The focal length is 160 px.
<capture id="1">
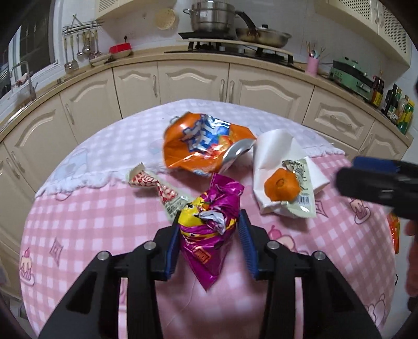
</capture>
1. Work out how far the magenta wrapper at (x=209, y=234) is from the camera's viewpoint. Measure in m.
0.093
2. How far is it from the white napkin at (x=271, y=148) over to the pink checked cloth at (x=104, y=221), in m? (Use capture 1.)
0.194
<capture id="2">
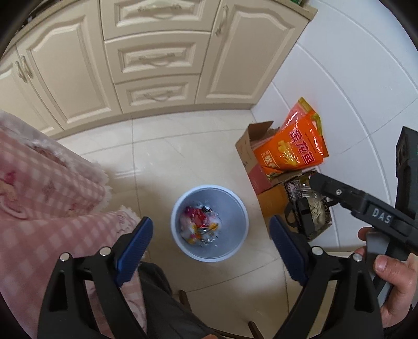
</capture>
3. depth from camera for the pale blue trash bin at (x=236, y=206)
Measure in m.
0.540
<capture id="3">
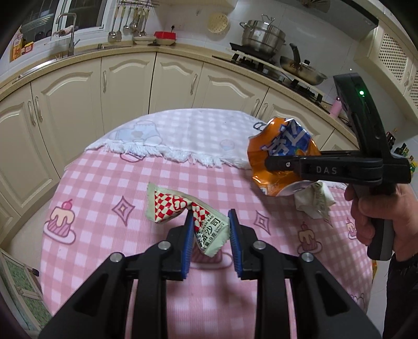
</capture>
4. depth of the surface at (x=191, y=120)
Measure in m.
0.300
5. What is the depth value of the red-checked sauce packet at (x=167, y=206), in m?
0.113
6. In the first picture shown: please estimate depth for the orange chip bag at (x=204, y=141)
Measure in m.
0.189
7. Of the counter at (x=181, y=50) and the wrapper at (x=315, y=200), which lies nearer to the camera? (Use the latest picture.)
wrapper
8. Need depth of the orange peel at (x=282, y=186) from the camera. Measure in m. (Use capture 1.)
0.136
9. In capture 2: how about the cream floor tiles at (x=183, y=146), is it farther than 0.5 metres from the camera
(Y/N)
Y.
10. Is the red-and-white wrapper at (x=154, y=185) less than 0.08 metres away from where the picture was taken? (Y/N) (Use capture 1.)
N.
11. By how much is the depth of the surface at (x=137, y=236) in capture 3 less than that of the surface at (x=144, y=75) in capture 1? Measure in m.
0.638
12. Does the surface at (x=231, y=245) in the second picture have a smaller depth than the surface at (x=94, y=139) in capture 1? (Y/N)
N.
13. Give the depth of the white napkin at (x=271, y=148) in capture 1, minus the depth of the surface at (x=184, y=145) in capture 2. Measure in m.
-0.677
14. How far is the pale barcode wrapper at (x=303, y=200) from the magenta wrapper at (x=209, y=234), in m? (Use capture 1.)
0.101
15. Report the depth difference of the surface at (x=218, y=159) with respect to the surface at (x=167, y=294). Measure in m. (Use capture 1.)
0.051
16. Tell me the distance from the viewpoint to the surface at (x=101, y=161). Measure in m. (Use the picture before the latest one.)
0.705
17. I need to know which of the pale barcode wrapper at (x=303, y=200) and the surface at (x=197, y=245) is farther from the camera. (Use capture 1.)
pale barcode wrapper at (x=303, y=200)
